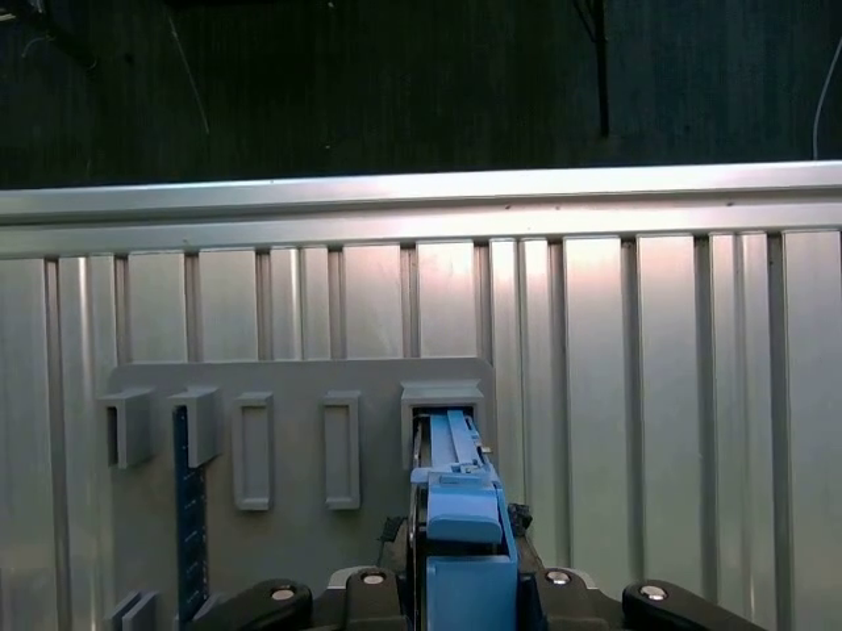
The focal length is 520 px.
real length of the bench-edge grey holder near <340, 404> (millimetres) = 60
the bench-edge grey holder near <340, 404> span across (millimetres) = 18
depth reading for the bench-edge grey holder near <340, 404> (millimetres) = 266
